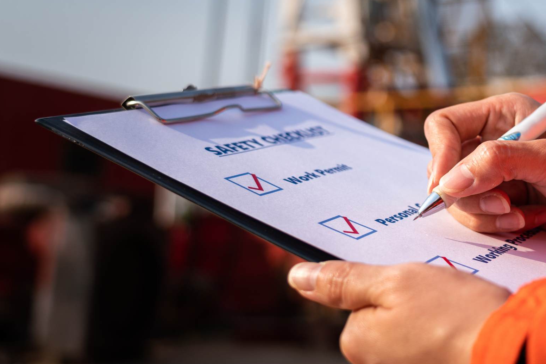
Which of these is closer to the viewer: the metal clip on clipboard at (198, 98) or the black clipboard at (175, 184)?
black clipboard
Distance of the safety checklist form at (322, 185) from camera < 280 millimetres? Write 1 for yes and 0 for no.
0
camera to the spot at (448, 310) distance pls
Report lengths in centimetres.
37.4
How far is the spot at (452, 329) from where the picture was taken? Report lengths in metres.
0.368
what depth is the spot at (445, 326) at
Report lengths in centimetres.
37.0
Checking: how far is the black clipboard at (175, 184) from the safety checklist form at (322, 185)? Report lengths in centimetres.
9.2
